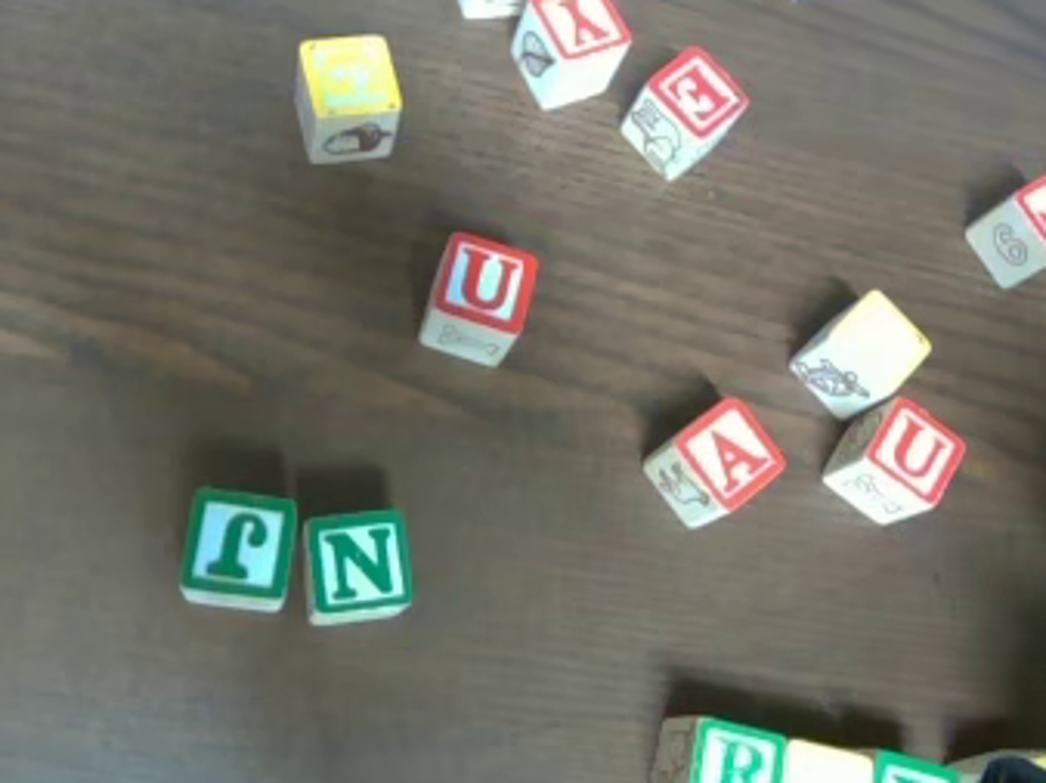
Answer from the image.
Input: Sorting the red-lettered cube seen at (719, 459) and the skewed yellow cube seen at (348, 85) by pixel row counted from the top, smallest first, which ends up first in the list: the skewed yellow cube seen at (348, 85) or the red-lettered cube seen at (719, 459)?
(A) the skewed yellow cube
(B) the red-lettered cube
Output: (A) the skewed yellow cube
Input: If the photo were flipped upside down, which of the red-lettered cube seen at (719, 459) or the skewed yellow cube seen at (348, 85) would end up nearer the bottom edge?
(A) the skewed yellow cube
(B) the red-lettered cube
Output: (A) the skewed yellow cube
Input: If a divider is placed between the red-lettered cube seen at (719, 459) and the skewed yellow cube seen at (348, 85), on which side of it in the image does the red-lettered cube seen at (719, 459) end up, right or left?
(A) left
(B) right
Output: (B) right
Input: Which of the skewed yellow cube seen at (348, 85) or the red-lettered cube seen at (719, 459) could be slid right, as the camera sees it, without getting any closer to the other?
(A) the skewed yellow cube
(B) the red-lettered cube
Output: (B) the red-lettered cube
